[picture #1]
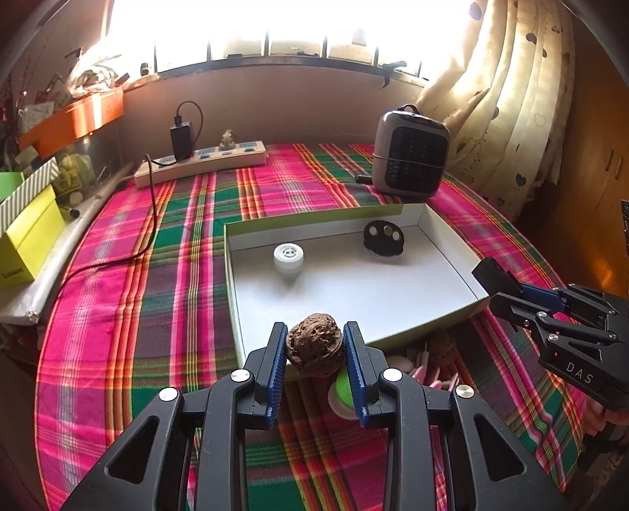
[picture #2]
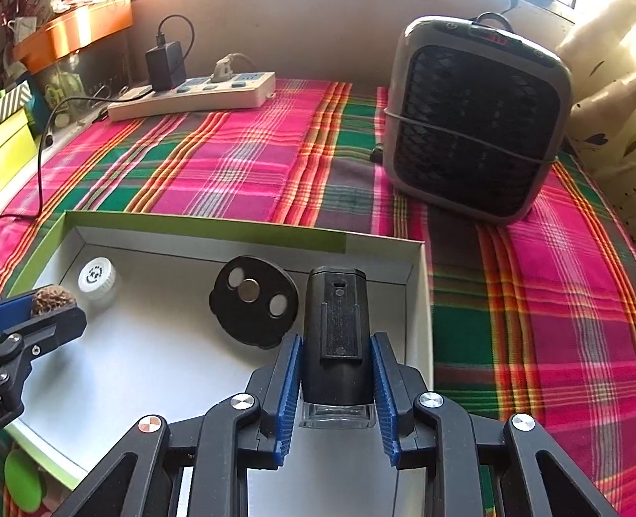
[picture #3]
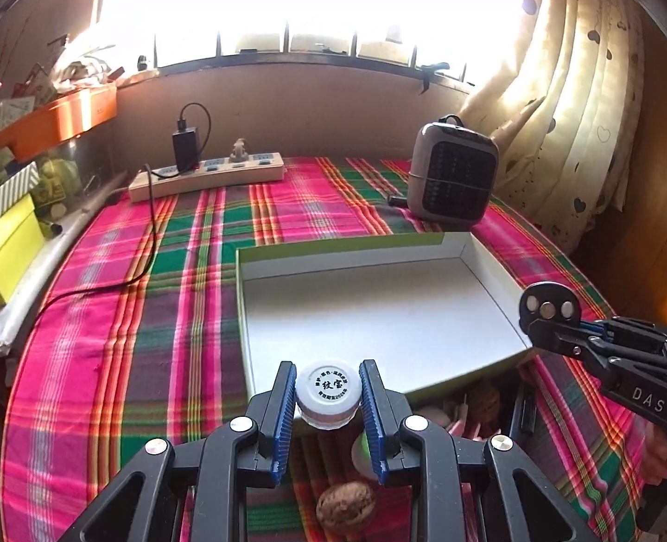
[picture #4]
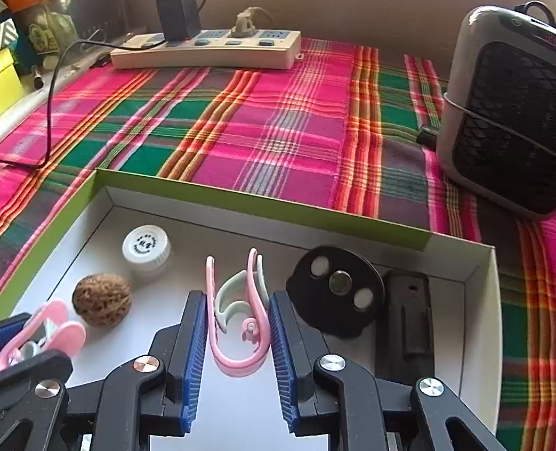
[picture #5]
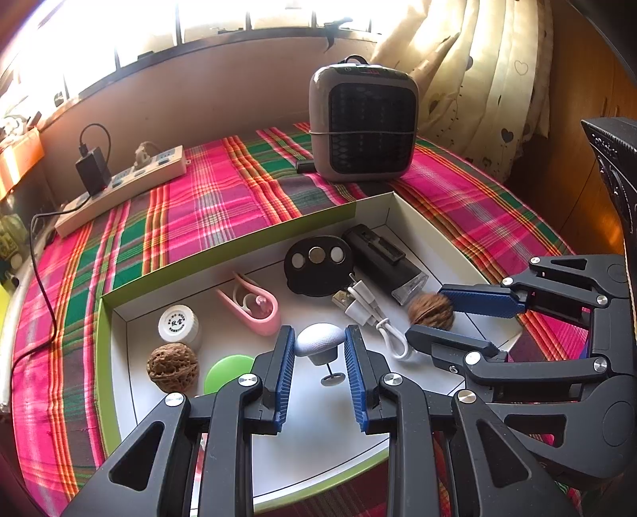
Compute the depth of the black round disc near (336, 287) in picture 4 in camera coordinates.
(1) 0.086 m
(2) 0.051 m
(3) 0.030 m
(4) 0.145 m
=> (4) 0.145 m
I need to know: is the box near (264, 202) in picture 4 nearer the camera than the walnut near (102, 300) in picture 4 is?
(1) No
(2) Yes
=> (1) No
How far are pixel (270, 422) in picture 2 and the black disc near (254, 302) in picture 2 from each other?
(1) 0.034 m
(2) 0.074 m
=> (2) 0.074 m
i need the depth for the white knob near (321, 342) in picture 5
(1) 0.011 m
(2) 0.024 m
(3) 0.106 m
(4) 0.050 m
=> (3) 0.106 m
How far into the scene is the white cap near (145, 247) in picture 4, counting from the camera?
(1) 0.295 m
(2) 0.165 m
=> (2) 0.165 m
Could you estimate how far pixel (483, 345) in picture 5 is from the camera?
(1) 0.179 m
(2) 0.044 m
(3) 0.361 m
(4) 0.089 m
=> (4) 0.089 m
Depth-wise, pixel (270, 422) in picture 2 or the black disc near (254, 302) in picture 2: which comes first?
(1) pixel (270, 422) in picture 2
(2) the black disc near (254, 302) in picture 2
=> (1) pixel (270, 422) in picture 2
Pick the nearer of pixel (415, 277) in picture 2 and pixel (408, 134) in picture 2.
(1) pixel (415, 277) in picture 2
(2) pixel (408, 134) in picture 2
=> (1) pixel (415, 277) in picture 2
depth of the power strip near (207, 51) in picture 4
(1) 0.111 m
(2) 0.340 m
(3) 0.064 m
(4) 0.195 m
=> (2) 0.340 m
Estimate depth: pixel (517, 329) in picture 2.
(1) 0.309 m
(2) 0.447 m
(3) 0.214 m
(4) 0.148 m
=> (4) 0.148 m
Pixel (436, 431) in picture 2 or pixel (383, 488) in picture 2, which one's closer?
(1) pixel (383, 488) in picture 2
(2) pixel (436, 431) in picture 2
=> (2) pixel (436, 431) in picture 2
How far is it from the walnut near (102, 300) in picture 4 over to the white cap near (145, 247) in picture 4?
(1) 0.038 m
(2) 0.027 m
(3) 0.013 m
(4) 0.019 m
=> (1) 0.038 m
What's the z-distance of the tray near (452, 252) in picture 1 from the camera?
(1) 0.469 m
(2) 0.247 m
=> (2) 0.247 m
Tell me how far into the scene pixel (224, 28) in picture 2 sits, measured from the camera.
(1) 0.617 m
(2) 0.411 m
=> (2) 0.411 m
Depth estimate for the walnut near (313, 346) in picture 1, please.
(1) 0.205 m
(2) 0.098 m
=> (2) 0.098 m
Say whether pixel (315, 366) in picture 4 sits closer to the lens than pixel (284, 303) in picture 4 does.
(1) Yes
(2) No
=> (1) Yes
